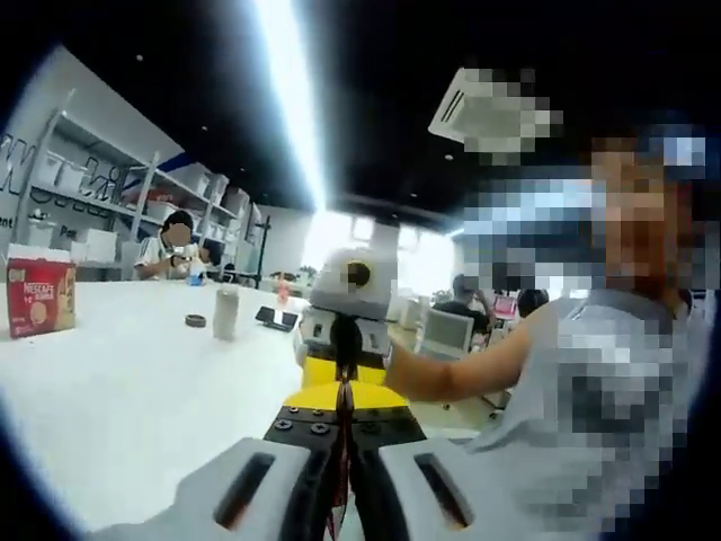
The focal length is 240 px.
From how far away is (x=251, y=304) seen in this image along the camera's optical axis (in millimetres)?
1290

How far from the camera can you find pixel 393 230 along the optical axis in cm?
478.0

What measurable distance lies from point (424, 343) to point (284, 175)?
136.86 inches

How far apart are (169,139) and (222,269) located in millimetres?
2446

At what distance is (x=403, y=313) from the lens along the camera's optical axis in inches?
180.73

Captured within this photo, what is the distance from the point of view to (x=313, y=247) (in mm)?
4695

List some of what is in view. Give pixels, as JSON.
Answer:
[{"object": "coffee pouch", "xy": [337, 513]}, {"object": "white table", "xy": [124, 395]}]

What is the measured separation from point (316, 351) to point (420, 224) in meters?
4.924

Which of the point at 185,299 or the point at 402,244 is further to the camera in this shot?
the point at 402,244

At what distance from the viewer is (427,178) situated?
10.130 feet

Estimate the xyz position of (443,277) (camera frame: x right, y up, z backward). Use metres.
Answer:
(1.876, -0.086, -4.651)

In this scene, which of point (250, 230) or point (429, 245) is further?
point (429, 245)

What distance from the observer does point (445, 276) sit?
4.652 meters

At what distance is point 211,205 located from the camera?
10.338 ft

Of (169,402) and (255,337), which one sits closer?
(169,402)

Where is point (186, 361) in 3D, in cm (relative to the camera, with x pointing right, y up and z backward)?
(-37.9, -20.1, -42.2)

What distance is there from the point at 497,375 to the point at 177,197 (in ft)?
13.230

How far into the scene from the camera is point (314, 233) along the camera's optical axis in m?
4.743
